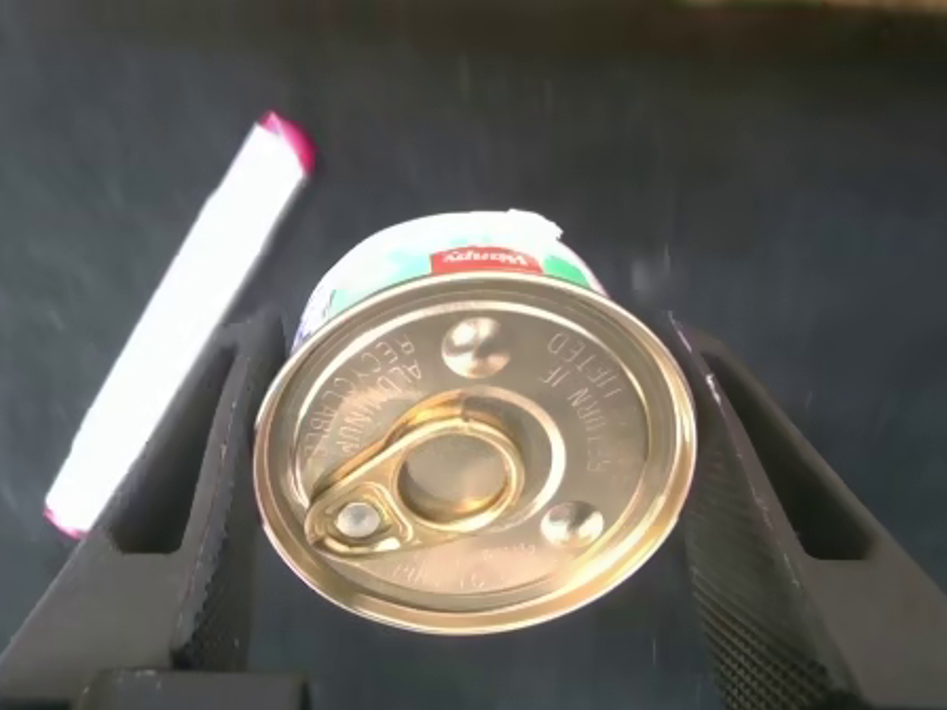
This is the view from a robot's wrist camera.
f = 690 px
How wide does the tin measure (inches)? Round it. Just the number.
=> 3
